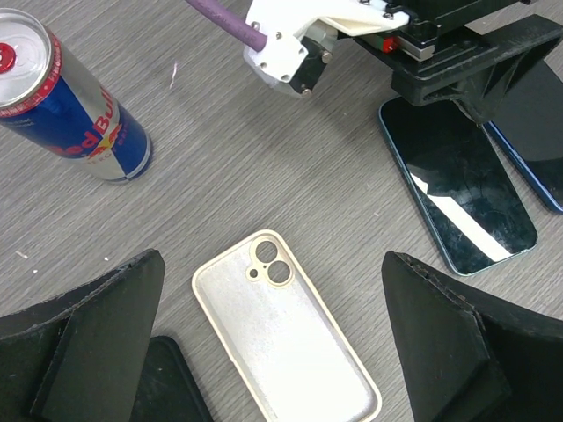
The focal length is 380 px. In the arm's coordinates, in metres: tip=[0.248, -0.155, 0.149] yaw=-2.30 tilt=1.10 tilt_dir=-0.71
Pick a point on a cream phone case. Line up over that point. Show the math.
Cream phone case: pixel (292, 355)
Going straight down, the gripper lands at: (288, 277)
Offset right in the picture ≈ 0.003 m
Offset up in the picture ≈ -0.055 m
Picture right, in the arm's axes = (cos(yaw), sin(yaw)) = (cos(-2.30), sin(-2.30)) = (-0.666, -0.746)
Picture up, in the arm's axes = (-sin(yaw), cos(yaw)) = (0.746, -0.666)
Move = offset right × picture right + offset up × picture up = 0.003 × (-0.666, -0.746) + (-0.055) × (0.746, -0.666) = (-0.043, 0.034) m
Goal = tip + move = (0.248, -0.155) + (-0.043, 0.034) = (0.205, -0.121) m
Distance to move = √((-0.043)² + 0.034²) = 0.055 m
Lined up before moving (within 0.02 m)? 0.055 ≥ 0.02, so no
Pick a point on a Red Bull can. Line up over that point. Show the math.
Red Bull can: pixel (15, 75)
Going straight down, the gripper lands at: (288, 277)
Offset right in the picture ≈ -0.124 m
Offset up in the picture ≈ 0.086 m
Picture right, in the arm's axes = (cos(yaw), sin(yaw)) = (cos(-2.30), sin(-2.30)) = (-0.666, -0.746)
Picture up, in the arm's axes = (-sin(yaw), cos(yaw)) = (0.746, -0.666)
Move = offset right × picture right + offset up × picture up = -0.124 × (-0.666, -0.746) + 0.086 × (0.746, -0.666) = (0.147, 0.035) m
Goal = tip + move = (0.248, -0.155) + (0.147, 0.035) = (0.395, -0.120) m
Distance to move = √(0.147² + 0.035²) = 0.151 m
Lined up before moving (within 0.02 m)? 0.151 ≥ 0.02, so no
